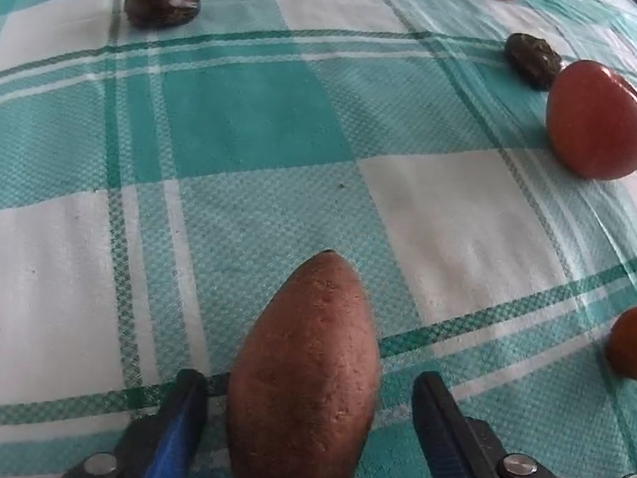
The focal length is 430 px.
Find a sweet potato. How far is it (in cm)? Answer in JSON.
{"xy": [302, 396], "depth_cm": 9.6}
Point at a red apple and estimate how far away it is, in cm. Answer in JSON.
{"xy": [598, 120], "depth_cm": 17.2}
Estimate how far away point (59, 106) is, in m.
0.169
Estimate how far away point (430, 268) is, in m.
0.160
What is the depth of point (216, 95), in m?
0.185
